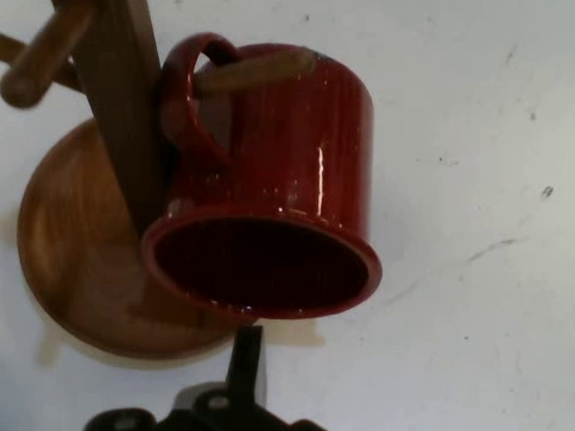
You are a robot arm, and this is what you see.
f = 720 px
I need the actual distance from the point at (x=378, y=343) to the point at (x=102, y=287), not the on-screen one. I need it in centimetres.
14.7
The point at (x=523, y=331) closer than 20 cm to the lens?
No.
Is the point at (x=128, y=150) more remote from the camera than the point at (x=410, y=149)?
No.
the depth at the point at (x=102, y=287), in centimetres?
37.5
